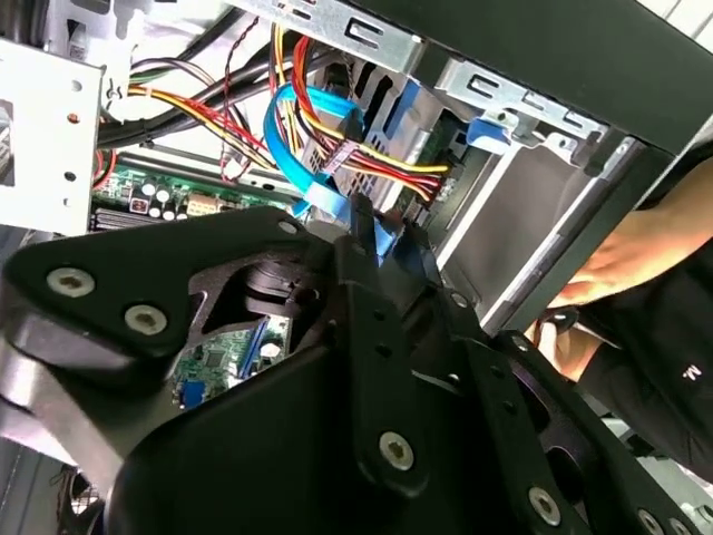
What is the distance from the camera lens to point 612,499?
0.082 metres

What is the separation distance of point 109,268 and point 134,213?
0.258 m

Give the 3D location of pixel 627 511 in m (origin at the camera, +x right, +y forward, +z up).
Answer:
(0.049, 0.079, -0.044)

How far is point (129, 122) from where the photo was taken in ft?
0.767

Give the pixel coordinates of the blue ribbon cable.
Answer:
(275, 130)

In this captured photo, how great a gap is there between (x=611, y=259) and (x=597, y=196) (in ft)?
0.958

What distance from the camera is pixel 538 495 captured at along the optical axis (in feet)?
0.221

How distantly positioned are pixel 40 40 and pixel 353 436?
0.148 metres

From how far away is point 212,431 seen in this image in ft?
0.205

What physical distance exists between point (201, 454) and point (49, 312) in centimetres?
3.0

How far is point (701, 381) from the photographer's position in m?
0.604

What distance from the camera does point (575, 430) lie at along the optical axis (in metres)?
0.097

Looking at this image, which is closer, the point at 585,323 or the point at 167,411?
the point at 167,411

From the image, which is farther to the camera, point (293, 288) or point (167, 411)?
point (293, 288)

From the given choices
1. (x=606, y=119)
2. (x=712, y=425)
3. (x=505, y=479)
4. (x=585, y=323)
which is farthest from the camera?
(x=585, y=323)

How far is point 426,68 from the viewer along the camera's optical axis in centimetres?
14.2

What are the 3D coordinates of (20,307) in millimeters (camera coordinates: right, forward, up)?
(-48, 62, -6)

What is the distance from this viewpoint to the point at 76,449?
0.214ft
